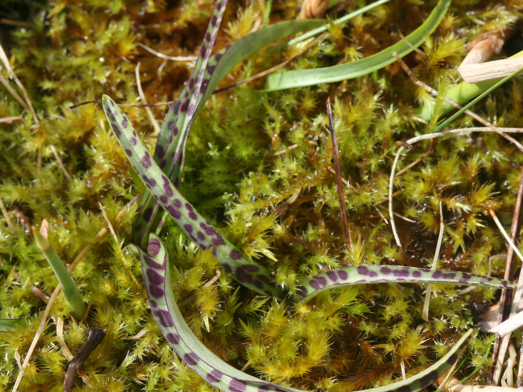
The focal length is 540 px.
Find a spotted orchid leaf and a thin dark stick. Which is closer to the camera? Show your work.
Spotted orchid leaf: at (258, 385), depth ≈ 13.3 cm
Thin dark stick: at (338, 175), depth ≈ 15.4 cm
Comparison: 13.3 < 15.4
Closer to the camera: spotted orchid leaf
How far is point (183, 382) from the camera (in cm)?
14.3
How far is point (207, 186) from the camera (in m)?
0.164
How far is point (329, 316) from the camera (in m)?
0.148
